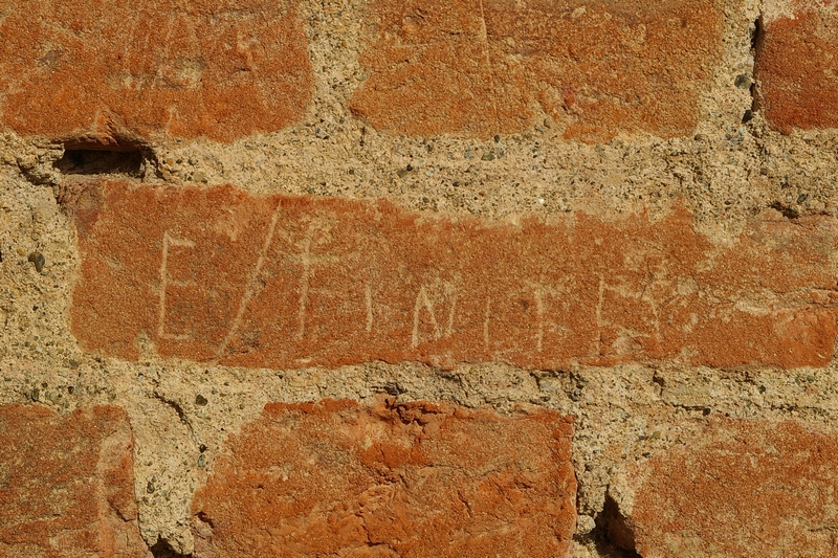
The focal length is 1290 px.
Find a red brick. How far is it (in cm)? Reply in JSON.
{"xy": [391, 485], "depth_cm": 41.3}
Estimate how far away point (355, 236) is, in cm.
40.9
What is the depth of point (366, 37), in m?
0.413
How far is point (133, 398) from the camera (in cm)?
41.0
